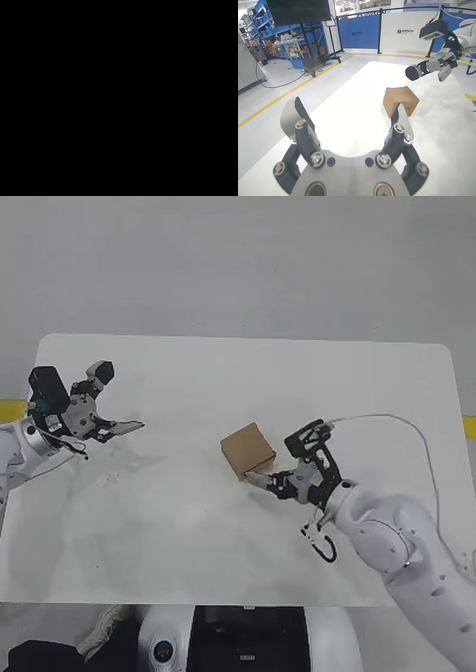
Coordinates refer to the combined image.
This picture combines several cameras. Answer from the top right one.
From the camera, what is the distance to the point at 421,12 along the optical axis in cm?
189.7

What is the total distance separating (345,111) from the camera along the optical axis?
1.196ft

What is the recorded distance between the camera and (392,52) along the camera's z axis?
283.4 cm

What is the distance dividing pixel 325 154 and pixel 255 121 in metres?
1.740

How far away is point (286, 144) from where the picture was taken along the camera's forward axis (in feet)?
0.893

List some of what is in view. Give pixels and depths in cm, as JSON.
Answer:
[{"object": "carton", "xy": [400, 98], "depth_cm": 28.1}]

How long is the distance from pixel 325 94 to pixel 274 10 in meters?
1.659

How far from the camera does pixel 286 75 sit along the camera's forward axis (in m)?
2.340

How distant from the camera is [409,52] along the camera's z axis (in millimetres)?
2588

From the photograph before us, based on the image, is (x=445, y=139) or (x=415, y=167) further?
(x=445, y=139)

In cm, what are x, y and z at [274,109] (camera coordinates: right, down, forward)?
(-117.0, 15.2, 129.5)

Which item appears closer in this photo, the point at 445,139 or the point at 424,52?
the point at 445,139

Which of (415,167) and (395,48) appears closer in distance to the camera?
(415,167)

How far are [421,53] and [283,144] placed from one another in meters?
3.476

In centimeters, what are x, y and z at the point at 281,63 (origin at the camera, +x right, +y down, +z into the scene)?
(-284.6, -147.4, 343.0)

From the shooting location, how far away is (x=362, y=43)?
3.097 m

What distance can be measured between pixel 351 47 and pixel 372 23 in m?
1.079

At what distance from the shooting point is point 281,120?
0.264 ft
